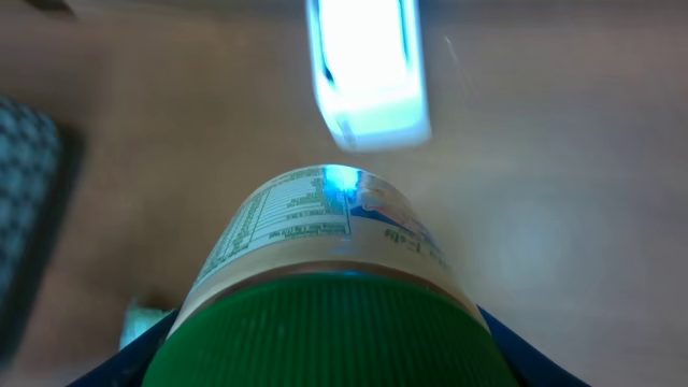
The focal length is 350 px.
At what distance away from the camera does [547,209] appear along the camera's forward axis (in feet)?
0.940

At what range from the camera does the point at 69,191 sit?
461mm

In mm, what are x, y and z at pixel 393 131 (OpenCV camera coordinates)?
(49, -56, 326)

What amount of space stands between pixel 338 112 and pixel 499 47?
0.575 ft

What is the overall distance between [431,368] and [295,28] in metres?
0.437

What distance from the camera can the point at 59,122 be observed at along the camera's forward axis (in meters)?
0.523

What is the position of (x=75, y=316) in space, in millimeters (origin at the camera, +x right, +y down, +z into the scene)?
(-325, 153, 424)

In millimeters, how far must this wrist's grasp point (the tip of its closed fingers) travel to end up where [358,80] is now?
230

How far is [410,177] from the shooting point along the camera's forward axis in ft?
1.080

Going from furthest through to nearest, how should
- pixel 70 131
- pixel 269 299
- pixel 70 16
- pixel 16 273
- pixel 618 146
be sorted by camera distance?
pixel 70 16 > pixel 70 131 > pixel 16 273 > pixel 618 146 > pixel 269 299

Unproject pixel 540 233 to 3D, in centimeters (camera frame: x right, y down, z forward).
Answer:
(16.3, 3.4, 28.4)

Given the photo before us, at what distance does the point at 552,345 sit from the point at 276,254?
28.1cm

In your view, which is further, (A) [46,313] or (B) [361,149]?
(A) [46,313]

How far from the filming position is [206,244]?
0.385 meters

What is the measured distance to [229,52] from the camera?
0.445m

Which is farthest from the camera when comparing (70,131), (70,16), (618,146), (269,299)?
(70,16)

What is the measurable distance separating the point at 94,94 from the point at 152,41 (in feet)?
0.391

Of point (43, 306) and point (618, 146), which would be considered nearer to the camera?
point (618, 146)

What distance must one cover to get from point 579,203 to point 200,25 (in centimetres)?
49.5

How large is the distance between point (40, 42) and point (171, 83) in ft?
1.102

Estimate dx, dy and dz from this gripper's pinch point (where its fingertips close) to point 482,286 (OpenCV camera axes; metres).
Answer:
(0.117, 0.044, 0.194)

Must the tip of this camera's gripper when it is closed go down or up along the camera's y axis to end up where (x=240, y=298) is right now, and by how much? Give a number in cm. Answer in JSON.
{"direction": "up", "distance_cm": 1.6}

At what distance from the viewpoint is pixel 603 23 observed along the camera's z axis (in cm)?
30.6

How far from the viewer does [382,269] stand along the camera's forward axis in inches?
2.57

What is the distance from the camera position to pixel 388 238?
76 millimetres

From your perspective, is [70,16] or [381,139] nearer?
[381,139]

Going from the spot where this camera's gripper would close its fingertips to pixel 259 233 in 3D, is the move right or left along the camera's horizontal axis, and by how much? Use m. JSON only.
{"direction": "left", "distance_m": 0.018}
